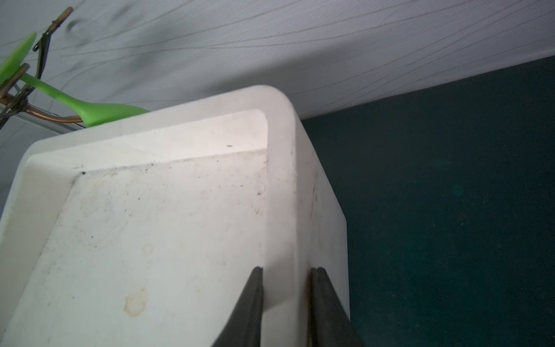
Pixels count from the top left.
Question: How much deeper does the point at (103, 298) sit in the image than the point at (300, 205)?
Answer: approx. 2.2 inches

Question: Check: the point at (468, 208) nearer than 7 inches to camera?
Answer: no

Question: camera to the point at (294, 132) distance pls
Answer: approx. 3.8 inches

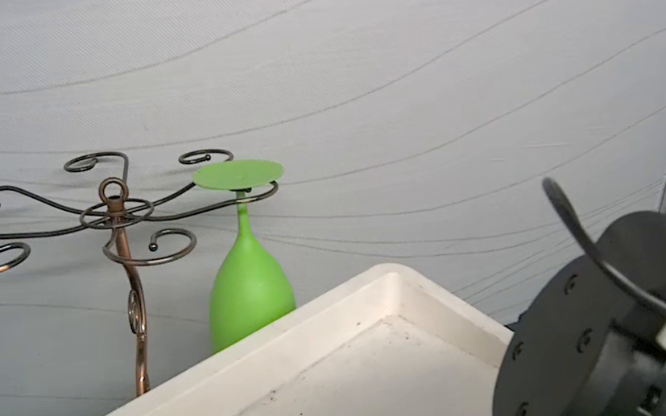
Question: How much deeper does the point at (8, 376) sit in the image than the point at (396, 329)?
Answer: approx. 6.8 inches

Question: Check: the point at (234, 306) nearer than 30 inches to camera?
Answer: yes

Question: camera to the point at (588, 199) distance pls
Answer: approx. 32.3 inches

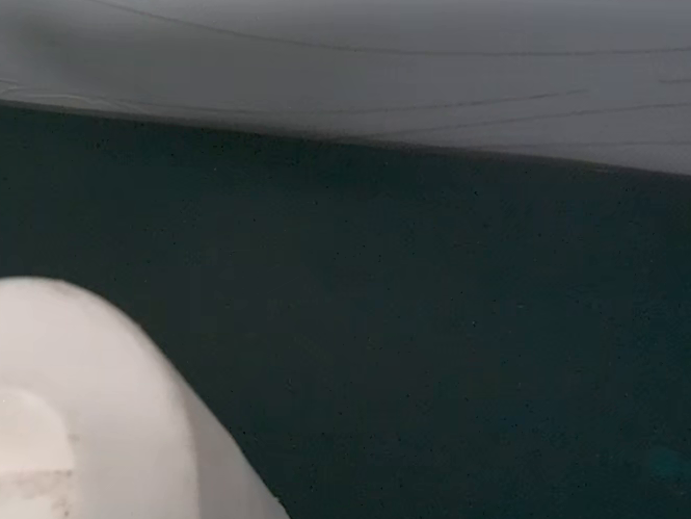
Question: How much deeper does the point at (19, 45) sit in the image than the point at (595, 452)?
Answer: approx. 3.0 inches

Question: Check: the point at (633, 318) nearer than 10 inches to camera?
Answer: no

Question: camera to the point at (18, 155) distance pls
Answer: approx. 17.5 inches

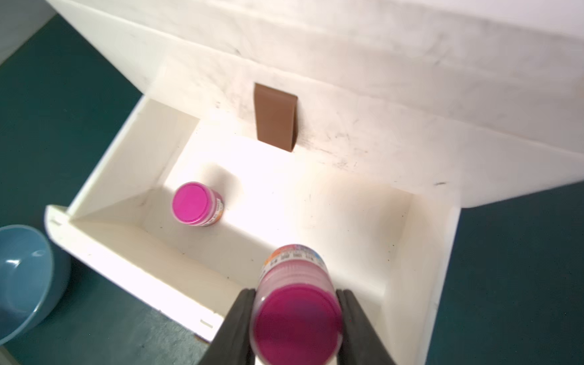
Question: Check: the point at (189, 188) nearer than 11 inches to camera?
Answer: yes

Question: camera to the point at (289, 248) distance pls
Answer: approx. 3.9 inches

